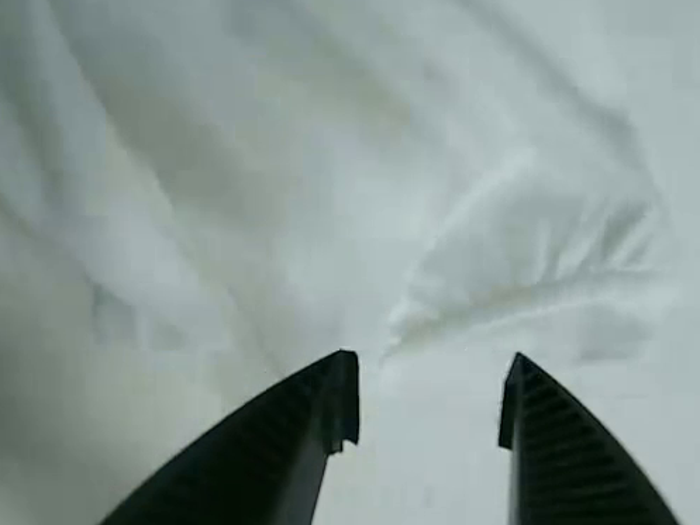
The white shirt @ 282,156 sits 19.8 cm from the camera.
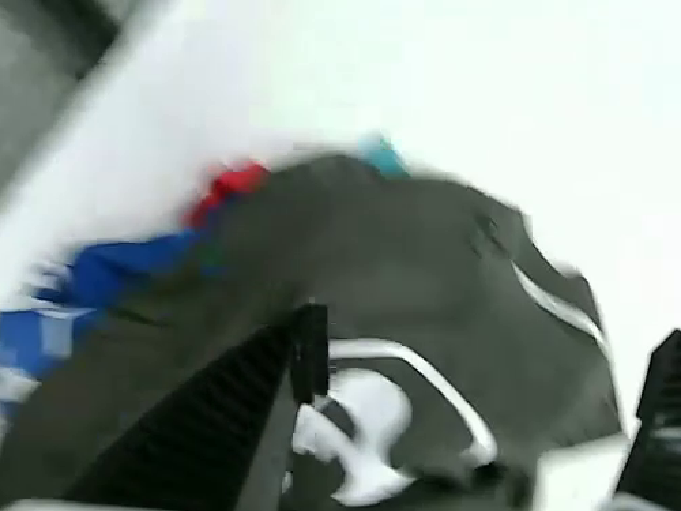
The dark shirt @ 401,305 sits 25.5 cm from the camera.
